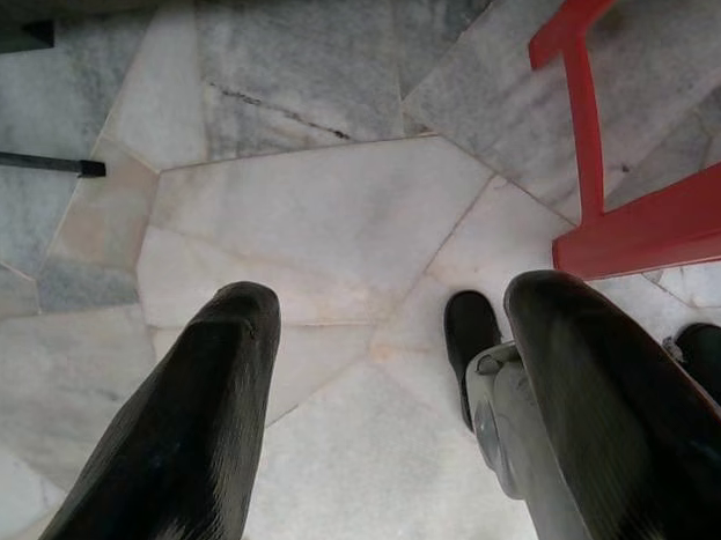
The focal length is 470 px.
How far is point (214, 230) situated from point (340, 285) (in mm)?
206

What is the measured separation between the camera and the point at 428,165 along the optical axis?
2.150 feet

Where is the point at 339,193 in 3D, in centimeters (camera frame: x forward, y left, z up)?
(67.3, 2.9, 10.9)

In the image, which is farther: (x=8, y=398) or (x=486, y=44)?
(x=8, y=398)

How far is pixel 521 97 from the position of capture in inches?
25.08

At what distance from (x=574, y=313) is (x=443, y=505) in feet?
2.20

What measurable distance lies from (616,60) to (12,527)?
1.14m

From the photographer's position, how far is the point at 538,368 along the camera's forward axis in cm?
8.8

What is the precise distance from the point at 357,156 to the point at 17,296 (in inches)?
22.76

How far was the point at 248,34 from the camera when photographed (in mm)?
688

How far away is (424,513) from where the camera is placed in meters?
0.66

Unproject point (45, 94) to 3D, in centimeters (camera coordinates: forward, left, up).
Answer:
(73.5, 49.0, 27.4)

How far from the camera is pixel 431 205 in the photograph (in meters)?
0.66

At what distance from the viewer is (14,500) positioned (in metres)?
0.76

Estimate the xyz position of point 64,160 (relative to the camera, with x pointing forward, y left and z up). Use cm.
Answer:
(68.3, 42.9, 15.9)

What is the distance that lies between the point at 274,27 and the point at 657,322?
67.2 centimetres

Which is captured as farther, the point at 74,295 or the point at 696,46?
the point at 74,295

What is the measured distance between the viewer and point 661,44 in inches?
24.12

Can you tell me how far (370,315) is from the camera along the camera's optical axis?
67.0cm

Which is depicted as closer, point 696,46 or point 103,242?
point 696,46

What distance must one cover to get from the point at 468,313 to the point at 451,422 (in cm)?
15.8
